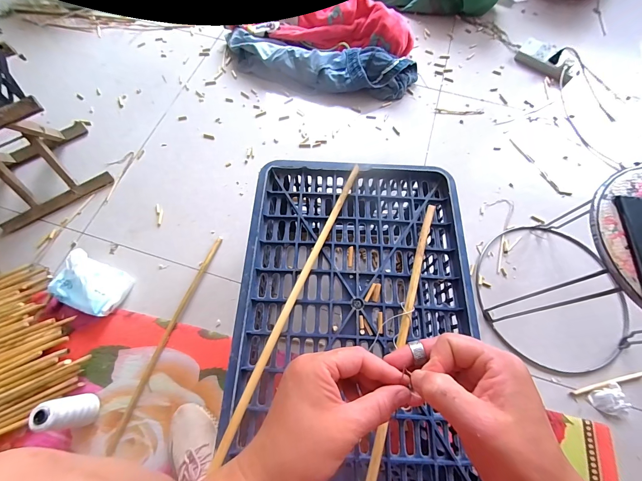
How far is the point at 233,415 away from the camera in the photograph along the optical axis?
342 millimetres

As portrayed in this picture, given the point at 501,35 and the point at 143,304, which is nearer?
the point at 143,304

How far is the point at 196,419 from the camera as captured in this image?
549 millimetres

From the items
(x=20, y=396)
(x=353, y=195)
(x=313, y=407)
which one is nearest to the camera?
(x=313, y=407)

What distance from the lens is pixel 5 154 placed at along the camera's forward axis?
79.2 centimetres

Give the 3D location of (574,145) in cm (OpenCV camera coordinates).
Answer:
(78.1, -29.4, 90.0)

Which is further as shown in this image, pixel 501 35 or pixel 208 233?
pixel 501 35

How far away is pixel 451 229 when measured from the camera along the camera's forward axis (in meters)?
0.455

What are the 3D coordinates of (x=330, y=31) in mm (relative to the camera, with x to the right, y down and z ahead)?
(29, -681, 949)

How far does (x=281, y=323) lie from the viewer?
0.385m

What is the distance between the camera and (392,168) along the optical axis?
1.627 ft

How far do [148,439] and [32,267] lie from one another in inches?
19.10

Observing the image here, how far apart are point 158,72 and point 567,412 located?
146.3 centimetres

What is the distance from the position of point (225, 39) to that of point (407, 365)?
1176mm

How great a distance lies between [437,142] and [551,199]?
352 mm

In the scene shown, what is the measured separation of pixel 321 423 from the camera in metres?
0.192

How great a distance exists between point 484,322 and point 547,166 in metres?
0.537

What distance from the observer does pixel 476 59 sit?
40.46 inches

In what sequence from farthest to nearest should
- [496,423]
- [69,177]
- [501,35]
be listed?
[501,35], [69,177], [496,423]

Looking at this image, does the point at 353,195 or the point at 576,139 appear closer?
the point at 353,195

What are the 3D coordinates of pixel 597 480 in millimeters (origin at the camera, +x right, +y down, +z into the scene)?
(531, 461, 561)

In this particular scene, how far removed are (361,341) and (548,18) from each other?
1489 mm

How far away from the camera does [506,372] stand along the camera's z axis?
191mm
